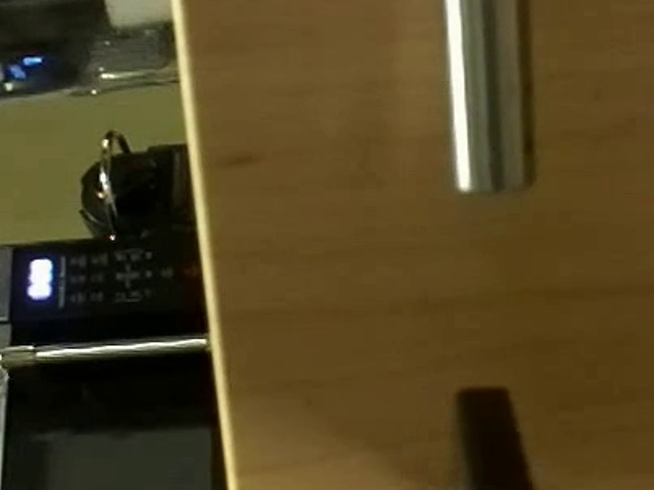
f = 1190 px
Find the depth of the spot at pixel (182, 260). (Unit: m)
approximately 1.081 m
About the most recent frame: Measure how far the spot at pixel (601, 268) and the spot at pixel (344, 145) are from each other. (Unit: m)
approximately 0.044 m
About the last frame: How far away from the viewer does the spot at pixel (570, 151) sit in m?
approximately 0.179 m
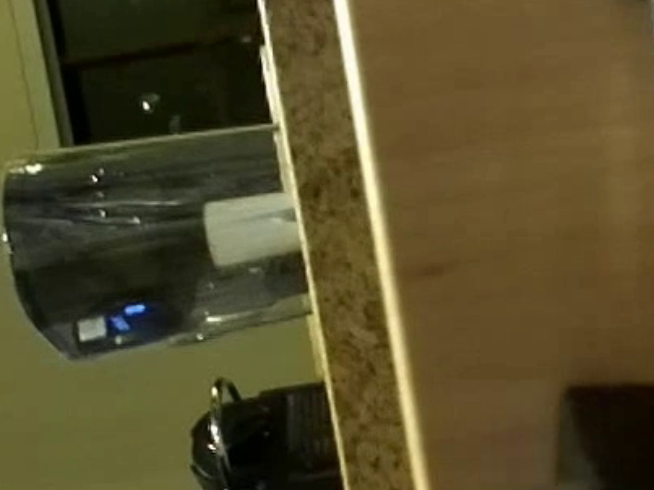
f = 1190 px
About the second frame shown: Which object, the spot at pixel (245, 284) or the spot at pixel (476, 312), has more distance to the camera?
the spot at pixel (245, 284)
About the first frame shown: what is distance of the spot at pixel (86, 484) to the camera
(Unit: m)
approximately 1.006 m
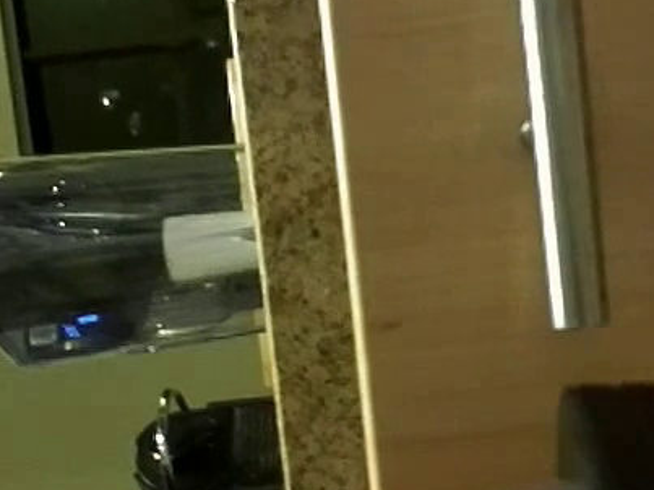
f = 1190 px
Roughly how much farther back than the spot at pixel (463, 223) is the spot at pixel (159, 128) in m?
approximately 4.891 m
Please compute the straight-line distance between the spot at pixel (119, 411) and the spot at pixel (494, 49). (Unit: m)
approximately 4.985 m
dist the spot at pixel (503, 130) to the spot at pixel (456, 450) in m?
approximately 0.051 m
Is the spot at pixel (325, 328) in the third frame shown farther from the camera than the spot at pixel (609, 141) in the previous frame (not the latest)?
yep
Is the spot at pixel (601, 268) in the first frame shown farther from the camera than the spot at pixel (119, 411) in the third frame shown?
nope
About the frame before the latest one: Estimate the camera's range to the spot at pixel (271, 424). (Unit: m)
approximately 1.098 m
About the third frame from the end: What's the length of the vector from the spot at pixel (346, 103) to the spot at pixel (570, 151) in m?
approximately 0.034 m
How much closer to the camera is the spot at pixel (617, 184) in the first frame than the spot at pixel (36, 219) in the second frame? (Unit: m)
0.697 m
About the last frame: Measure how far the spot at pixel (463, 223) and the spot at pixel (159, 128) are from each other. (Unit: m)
approximately 4.964 m
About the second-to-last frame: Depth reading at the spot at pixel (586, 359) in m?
approximately 0.174 m
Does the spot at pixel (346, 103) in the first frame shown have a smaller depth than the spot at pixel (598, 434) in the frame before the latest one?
nope
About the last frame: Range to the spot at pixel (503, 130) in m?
approximately 0.179 m
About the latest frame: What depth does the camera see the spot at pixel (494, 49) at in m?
approximately 0.179 m
